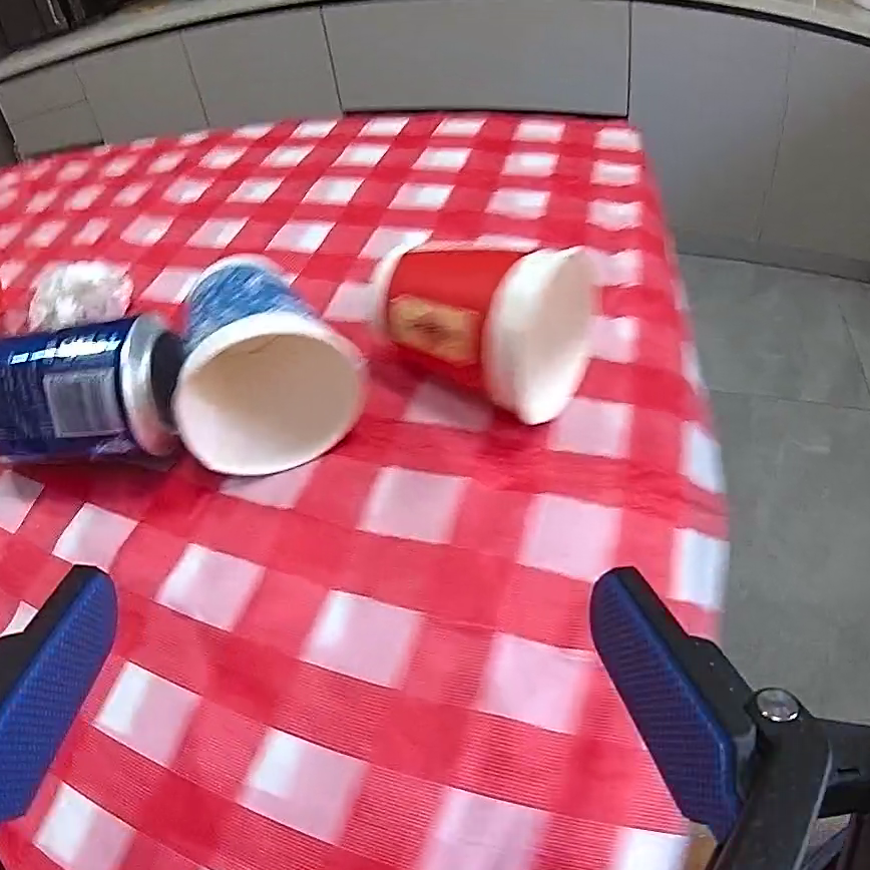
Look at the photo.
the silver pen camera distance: Silver pen not visible.
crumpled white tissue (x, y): x=80, y=297
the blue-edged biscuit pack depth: Not found.
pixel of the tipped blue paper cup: x=266, y=382
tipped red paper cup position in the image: x=486, y=332
